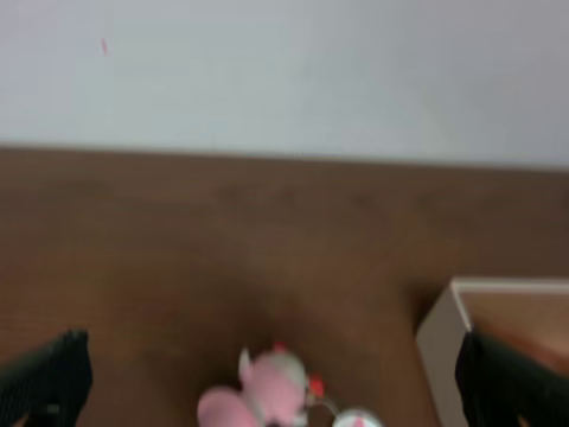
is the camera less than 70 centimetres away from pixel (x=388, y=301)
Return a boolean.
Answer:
True
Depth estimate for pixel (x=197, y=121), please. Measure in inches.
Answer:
Around 23.6 inches.
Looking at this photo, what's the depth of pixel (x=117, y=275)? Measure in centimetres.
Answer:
Depth: 44.9 centimetres.
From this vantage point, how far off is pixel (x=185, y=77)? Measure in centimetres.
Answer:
That's 55.0 centimetres.
